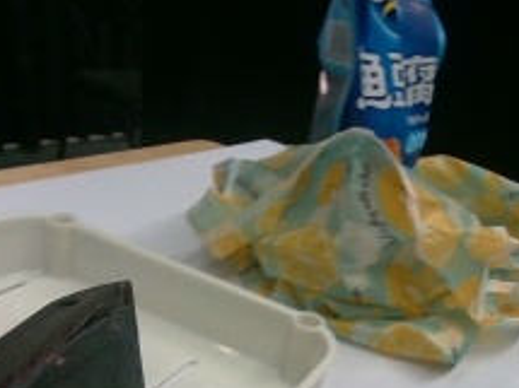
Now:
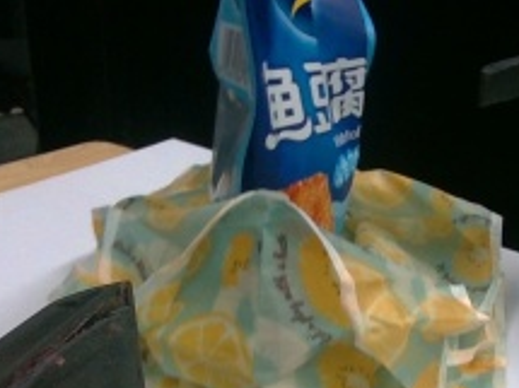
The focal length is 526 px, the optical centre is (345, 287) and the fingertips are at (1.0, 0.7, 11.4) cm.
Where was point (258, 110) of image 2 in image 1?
[354, 79]
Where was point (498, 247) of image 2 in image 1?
out of view
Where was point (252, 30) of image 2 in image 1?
[354, 21]
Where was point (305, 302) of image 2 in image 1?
[380, 212]
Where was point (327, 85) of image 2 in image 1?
[404, 74]
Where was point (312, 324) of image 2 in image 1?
[384, 228]
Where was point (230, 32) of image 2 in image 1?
[337, 26]
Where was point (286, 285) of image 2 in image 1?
[366, 198]
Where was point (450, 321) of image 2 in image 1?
[489, 240]
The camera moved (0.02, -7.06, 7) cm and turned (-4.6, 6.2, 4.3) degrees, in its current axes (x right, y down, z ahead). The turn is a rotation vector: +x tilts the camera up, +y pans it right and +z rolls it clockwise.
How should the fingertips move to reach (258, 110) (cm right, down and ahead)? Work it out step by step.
In image 1: (354, 79)
Lens distortion: small
Corrected for the turn = (354, 79) rotated by (4.6, -6.2, -4.3) degrees = (278, 29)
Disparity in y = 29 - 110 = -81 px
Pixels from centre = 29 - 287 = -258 px
Depth = (focal length * move down - pixels from centre * move ahead) / disparity = (526 * (-7.06) - (-258) * 7) / (-81) = (-3713.56 - (-1806)) / (-81) = -1907.56 / (-81) = 23.6 cm
Right of the camera = (x - centre x) * depth / focal length = (258 - 345) * 23.6 / 526 = -3.9 cm
Down from the camera = (y - centre y) * depth / focal length = (110 - 287) * 23.6 / 526 = -7.9 cm
Offset = (right, down, depth) - fingertips = (-3.9, -7.9, 23.6) - (1.0, 0.7, 11.4) = (-4.9, -8.6, 12.2) cm
Is that point where the fingertips would close? no
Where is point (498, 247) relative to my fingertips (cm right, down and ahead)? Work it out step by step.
In image 1: out of view, so can't triangulate
Estimated depth: about 36.3 cm
Right of the camera = (x - centre x) * depth / focal length = (498 - 345) * 36.3 / 526 = 10.6 cm
Down from the camera = (y - centre y) * depth / focal length = (247 - 287) * 36.3 / 526 = -2.8 cm
Offset = (right, down, depth) - fingertips = (10.6, -2.8, 36.3) - (1.0, 0.7, 11.4) = (9.6, -3.5, 24.9) cm
Is that point where the fingertips would close? no
